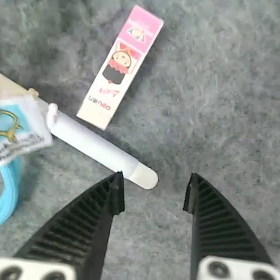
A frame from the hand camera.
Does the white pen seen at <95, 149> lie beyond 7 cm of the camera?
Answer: yep
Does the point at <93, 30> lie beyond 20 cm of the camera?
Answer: nope
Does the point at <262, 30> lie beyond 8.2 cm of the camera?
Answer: yep
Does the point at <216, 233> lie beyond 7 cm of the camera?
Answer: yep
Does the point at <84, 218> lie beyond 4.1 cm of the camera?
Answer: yep
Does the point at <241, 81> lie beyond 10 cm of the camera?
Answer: yep
